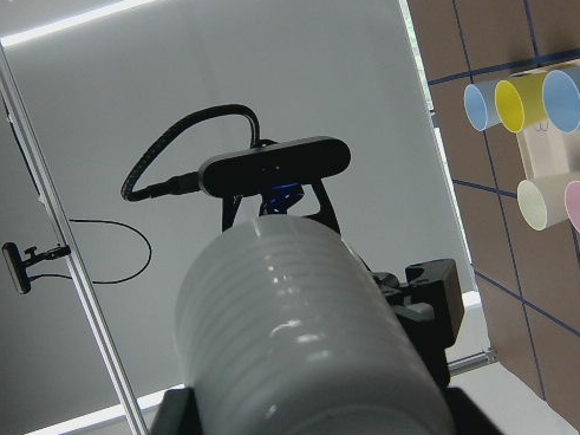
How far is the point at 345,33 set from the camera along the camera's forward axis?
230.2 centimetres

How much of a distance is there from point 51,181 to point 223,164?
3.564ft

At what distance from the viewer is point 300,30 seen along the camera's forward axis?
7.507ft

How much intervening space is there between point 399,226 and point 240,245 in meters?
2.36

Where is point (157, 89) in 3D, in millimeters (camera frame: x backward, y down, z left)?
(-2293, -539, 557)

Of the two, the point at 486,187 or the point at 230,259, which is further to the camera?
the point at 486,187

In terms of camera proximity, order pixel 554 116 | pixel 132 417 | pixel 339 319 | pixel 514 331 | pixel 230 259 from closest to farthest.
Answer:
pixel 339 319
pixel 230 259
pixel 554 116
pixel 514 331
pixel 132 417

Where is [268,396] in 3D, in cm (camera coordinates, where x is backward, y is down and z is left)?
(-11.6, 3.8, 0.5)

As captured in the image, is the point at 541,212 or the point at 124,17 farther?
the point at 124,17

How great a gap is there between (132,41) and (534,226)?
189.7cm

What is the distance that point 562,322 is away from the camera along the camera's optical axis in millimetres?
1018

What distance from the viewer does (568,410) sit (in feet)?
3.64

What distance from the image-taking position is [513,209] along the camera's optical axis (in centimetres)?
106.9

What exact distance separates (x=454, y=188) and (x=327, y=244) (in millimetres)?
1241

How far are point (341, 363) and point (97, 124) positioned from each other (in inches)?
93.61

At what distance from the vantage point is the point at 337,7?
7.481ft

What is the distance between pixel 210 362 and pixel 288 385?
3.2 cm

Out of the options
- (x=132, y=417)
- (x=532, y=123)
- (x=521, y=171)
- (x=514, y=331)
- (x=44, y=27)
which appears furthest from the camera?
(x=44, y=27)

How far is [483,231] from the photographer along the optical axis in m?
1.25

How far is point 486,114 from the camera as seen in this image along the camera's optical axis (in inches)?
34.00

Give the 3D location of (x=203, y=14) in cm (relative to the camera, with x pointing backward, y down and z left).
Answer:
(-225.0, -83.6, 35.6)

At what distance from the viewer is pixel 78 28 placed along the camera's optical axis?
222.7 centimetres

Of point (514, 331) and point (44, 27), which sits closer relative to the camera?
point (514, 331)
